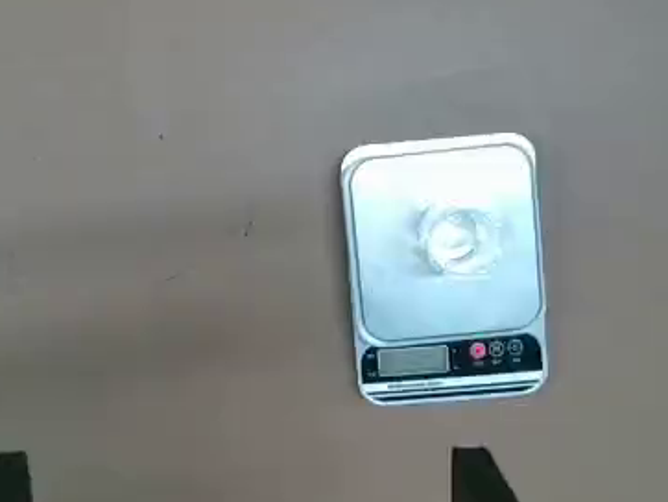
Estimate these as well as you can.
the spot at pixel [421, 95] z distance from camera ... 55 centimetres
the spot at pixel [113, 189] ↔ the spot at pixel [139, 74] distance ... 9 centimetres
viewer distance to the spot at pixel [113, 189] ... 55 centimetres
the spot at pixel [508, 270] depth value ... 54 centimetres
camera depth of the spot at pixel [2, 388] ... 58 centimetres
